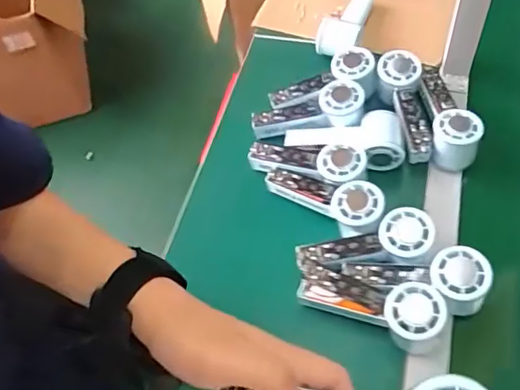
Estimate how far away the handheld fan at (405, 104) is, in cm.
68.3
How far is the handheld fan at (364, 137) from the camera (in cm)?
65.1
